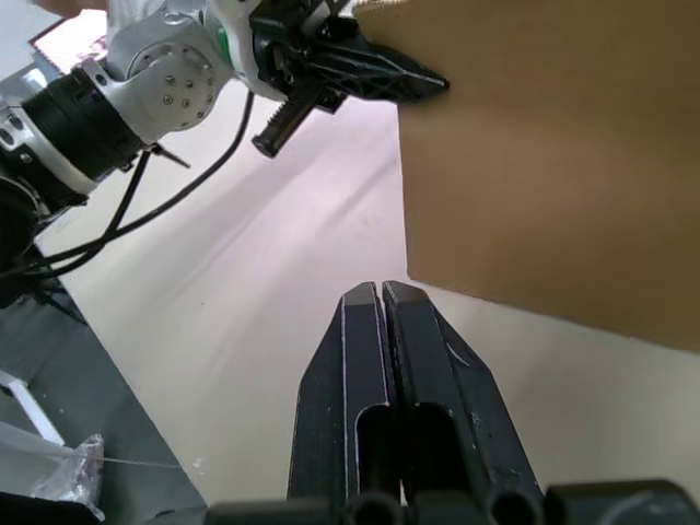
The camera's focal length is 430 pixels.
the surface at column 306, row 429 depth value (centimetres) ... 6
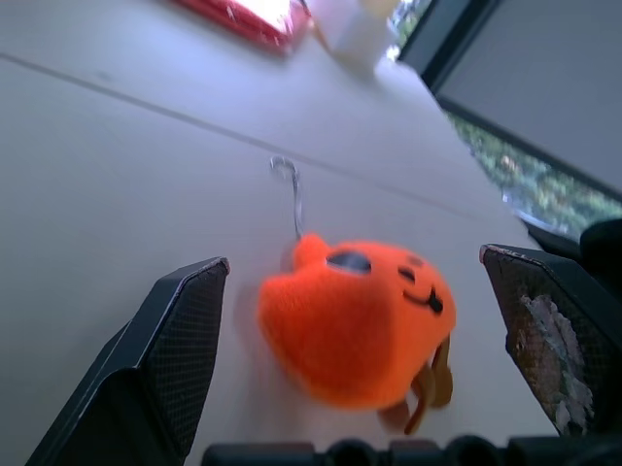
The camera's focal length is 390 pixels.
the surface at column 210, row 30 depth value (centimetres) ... 35
